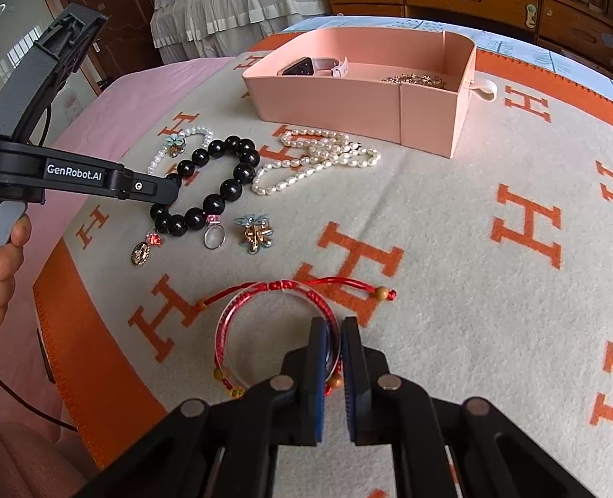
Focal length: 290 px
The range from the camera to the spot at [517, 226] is 12.9 cm.
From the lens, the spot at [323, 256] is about 15.2 cm away.
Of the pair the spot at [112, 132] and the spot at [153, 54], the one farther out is the spot at [153, 54].
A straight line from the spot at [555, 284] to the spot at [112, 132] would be 106.9 cm long.
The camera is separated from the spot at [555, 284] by 10.7 cm.
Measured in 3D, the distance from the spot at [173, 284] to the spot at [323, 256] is 9.8 cm.
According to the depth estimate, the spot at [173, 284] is 17.0 cm from the camera.
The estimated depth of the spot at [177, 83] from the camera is 75.0 cm.
